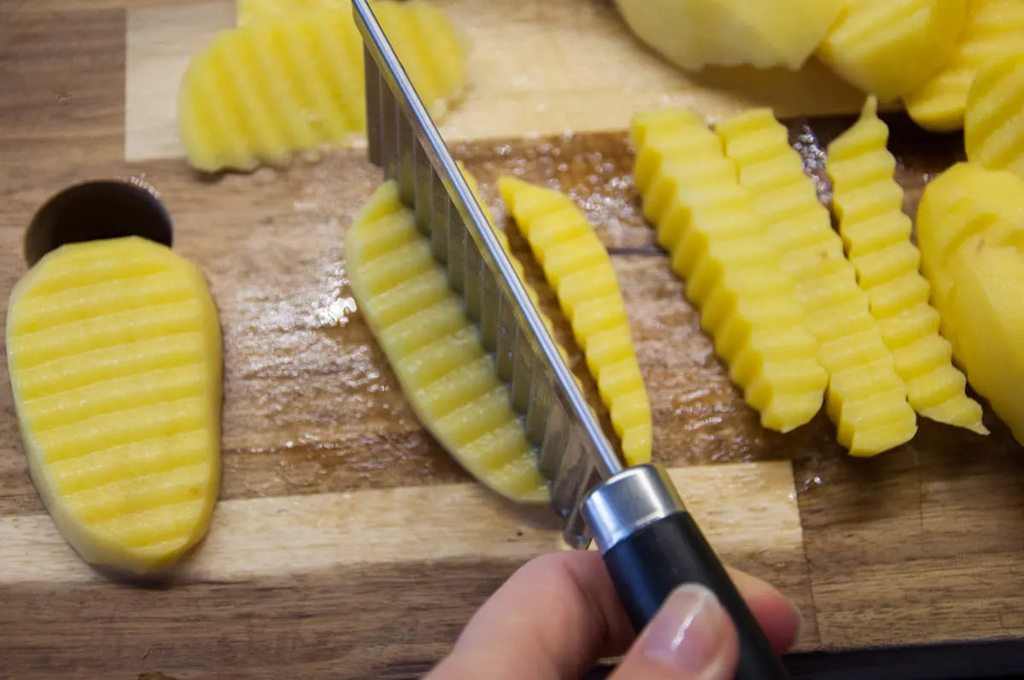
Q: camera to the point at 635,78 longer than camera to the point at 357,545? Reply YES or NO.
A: YES
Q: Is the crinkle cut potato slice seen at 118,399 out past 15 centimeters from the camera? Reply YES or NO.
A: YES
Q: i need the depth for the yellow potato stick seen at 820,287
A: Approximately 34.5 centimeters.
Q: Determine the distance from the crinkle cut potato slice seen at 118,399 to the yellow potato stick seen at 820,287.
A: About 17.3 centimeters apart.
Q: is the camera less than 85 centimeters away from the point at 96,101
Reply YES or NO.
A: YES
